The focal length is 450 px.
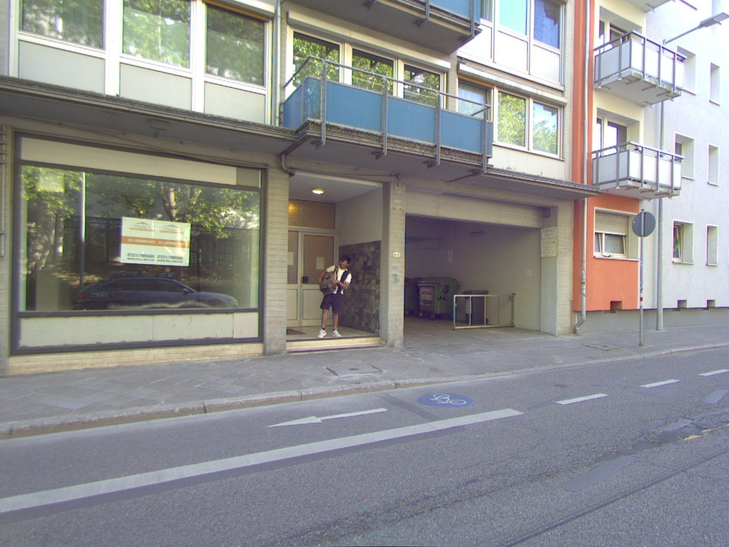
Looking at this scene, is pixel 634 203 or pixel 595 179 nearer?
pixel 595 179

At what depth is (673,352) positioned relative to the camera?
961 cm

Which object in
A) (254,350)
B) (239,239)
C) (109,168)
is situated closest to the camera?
(109,168)

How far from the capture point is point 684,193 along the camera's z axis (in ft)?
47.7

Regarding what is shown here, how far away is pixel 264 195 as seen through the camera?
27.1 ft

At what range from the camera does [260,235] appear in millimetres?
8321

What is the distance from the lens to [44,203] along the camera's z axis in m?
11.1

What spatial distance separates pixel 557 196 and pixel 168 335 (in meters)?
9.89

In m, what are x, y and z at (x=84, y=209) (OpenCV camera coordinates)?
(-8.92, -1.95, 14.78)

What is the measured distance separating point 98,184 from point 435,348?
23.1ft

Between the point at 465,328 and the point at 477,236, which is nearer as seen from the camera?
the point at 465,328

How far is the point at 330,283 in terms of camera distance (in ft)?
29.9

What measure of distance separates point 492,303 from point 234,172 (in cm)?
918

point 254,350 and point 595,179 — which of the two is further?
point 595,179

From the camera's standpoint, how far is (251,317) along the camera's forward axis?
27.2 feet

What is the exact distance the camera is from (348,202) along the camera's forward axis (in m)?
11.0

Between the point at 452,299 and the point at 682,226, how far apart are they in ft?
27.0

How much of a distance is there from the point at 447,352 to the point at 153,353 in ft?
17.3

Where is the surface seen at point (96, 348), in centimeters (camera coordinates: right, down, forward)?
(-413, 112, 715)

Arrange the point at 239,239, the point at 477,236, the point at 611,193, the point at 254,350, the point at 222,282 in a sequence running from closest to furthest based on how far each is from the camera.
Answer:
the point at 254,350 < the point at 239,239 < the point at 222,282 < the point at 611,193 < the point at 477,236

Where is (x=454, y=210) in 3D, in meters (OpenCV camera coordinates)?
(2.20, -1.49, 10.93)

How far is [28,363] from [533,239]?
38.2 ft

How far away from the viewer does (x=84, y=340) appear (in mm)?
7115
